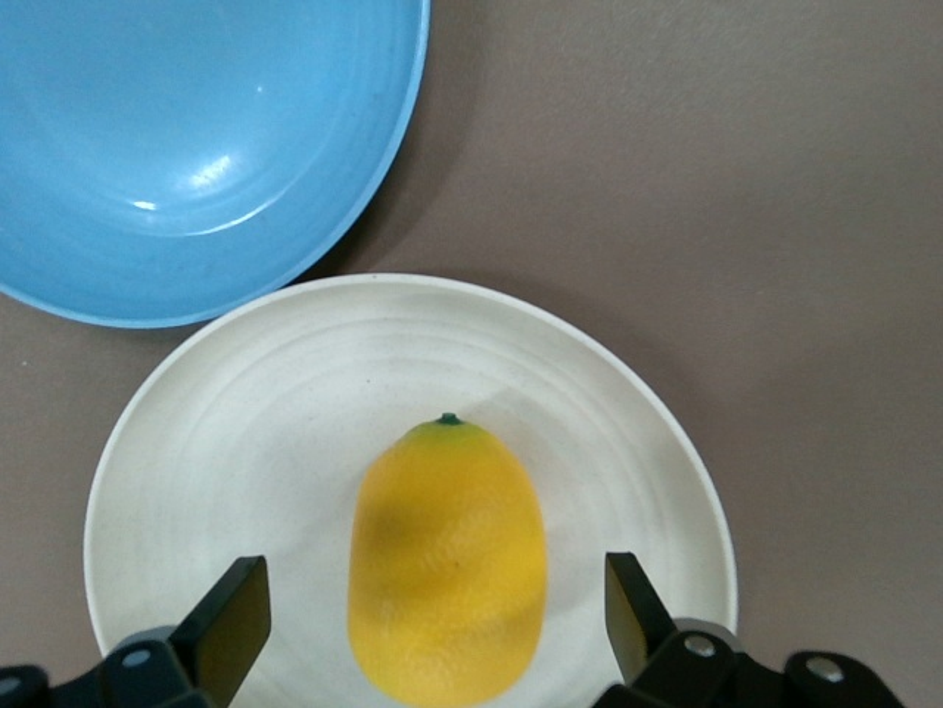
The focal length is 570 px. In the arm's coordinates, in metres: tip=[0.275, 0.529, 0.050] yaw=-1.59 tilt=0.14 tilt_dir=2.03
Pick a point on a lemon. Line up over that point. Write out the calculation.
Lemon: pixel (447, 596)
Where the gripper would land: (437, 564)
Offset right in the image ≈ 0.004 m
Offset up in the image ≈ -0.004 m
Image right, in the arm's axes = (cos(yaw), sin(yaw)) = (cos(-1.59), sin(-1.59)) = (-0.019, -1.000)
Image up, in the arm's axes = (-sin(yaw), cos(yaw)) = (1.000, -0.019)
Move = offset right * image right + offset up * image up = 0.004 * (-0.019, -1.000) + (-0.004) * (1.000, -0.019) = (-0.004, -0.004) m
New position = tip + move = (0.275, 0.529) + (-0.004, -0.004) = (0.271, 0.525) m
Length of the move = sqrt((-0.004)^2 + (-0.004)^2) = 0.006 m
Lined up before moving (within 0.02 m)? 0.006 < 0.02, so yes
